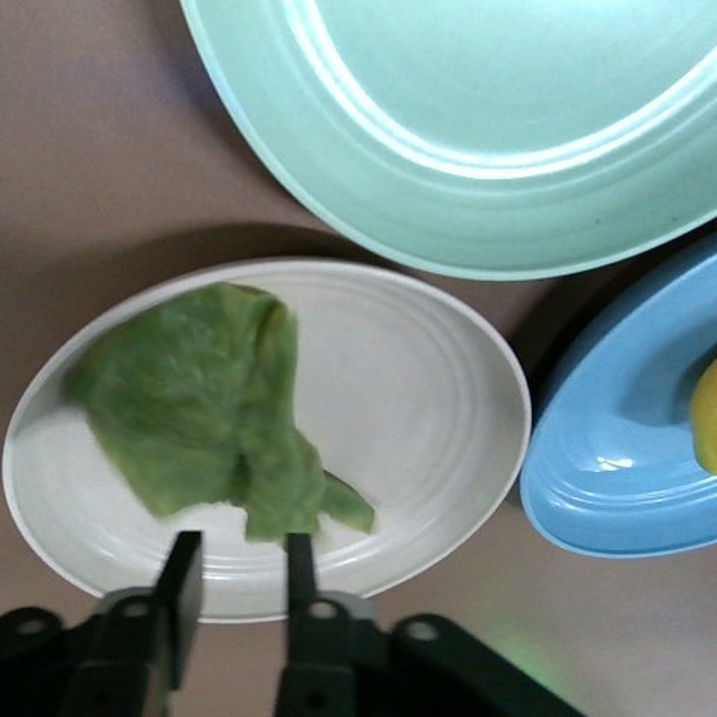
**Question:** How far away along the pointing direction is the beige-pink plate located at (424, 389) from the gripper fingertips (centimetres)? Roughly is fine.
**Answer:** approx. 6cm

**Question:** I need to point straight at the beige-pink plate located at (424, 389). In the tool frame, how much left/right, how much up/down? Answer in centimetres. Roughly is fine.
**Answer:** right: 7cm; up: 5cm

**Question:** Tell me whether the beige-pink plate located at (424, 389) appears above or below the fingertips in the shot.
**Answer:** above

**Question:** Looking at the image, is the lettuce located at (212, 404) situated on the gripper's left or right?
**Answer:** left

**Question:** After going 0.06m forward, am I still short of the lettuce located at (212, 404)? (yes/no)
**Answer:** no

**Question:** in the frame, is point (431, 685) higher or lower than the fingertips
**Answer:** lower

